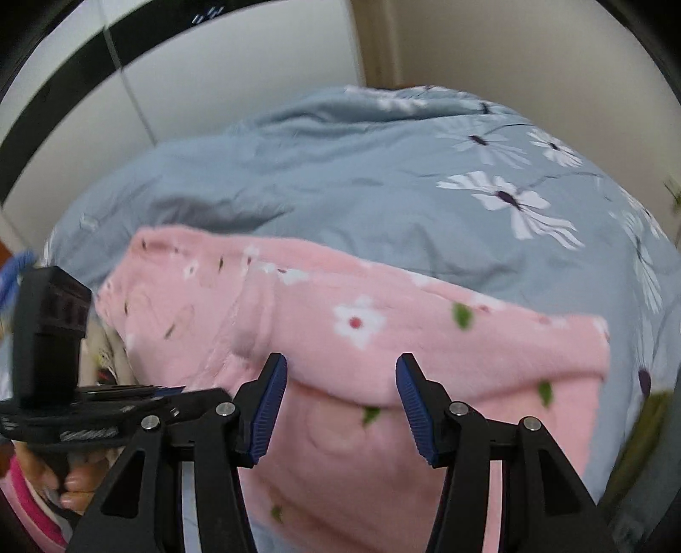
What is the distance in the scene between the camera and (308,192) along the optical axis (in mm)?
390

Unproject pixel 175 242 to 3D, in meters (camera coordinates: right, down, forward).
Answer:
(-0.245, -0.074, 0.334)

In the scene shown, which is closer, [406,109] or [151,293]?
[151,293]

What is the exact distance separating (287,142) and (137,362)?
48.3 centimetres

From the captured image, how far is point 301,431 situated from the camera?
0.449 ft

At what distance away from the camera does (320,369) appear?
14.7 centimetres

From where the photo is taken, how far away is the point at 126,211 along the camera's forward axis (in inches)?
13.75

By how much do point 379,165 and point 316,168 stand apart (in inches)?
4.42

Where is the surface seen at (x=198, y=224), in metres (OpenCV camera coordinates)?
(-0.226, -0.106, 0.367)

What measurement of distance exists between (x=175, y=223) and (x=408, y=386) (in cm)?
42.8

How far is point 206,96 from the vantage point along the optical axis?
2.537ft

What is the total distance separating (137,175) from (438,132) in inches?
24.60

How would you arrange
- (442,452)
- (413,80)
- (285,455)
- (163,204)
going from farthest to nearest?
(413,80) > (163,204) > (285,455) > (442,452)

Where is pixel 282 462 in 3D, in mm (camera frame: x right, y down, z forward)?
(-33, 99, 126)

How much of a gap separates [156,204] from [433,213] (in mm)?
419

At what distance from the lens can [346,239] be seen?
260mm

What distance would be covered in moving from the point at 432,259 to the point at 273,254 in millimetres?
145

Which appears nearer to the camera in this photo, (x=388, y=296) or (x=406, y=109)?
(x=388, y=296)

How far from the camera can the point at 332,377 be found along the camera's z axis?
14.5 centimetres

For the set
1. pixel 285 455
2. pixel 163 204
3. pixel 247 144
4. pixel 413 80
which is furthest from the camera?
pixel 413 80

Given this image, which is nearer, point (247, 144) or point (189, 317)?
point (189, 317)

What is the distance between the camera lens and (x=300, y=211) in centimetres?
31.5

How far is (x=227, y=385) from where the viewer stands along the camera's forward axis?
155mm
